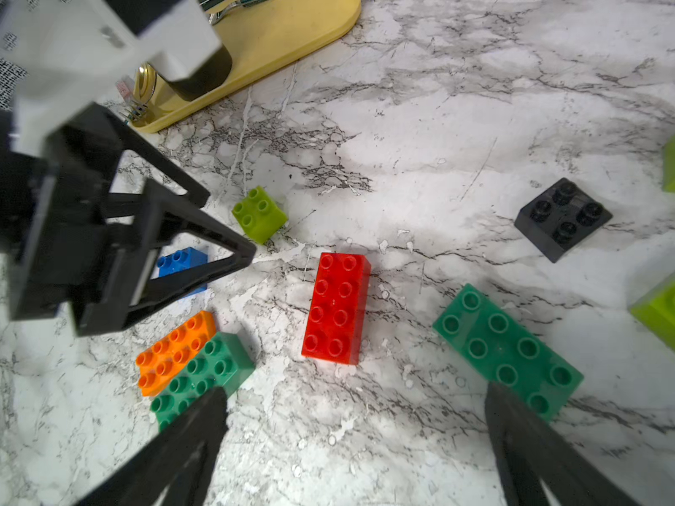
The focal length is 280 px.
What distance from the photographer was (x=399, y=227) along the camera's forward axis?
0.674 feet

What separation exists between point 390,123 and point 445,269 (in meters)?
0.131

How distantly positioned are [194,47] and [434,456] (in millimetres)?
223

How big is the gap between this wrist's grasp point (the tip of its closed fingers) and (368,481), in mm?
97

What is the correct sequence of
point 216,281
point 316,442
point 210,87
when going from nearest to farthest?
1. point 316,442
2. point 216,281
3. point 210,87

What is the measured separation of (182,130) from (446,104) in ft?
0.991

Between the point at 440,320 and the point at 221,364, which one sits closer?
the point at 440,320

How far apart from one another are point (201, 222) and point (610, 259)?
0.766 feet

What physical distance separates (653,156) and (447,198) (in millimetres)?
122

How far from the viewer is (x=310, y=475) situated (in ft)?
0.568

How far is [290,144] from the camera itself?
0.901 ft

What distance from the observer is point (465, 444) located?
0.150 meters

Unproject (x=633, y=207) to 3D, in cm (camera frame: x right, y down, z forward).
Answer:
(17.5, -2.5, 15.6)

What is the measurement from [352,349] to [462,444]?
7.5cm

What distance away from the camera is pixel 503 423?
90 millimetres

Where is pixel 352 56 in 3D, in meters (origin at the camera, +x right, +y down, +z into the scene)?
(0.016, -0.190, 0.287)

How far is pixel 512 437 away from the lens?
84 mm

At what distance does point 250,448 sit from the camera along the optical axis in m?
0.192

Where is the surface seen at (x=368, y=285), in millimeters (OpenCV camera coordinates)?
(22, 20, 198)

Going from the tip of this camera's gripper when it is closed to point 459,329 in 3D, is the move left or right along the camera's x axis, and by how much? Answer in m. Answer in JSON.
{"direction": "right", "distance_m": 0.059}

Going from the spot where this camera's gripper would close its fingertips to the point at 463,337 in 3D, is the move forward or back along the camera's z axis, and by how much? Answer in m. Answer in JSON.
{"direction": "forward", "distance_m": 0.054}

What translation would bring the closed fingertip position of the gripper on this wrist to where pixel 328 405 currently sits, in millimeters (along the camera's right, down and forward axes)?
(-12, 42, 87)

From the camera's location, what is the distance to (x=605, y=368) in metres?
0.139

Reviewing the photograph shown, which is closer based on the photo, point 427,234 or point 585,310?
point 585,310

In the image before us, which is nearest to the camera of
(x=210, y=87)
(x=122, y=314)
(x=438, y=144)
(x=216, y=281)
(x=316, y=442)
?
(x=122, y=314)

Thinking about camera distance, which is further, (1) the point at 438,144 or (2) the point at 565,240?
(1) the point at 438,144

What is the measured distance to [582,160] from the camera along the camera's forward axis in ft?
0.571
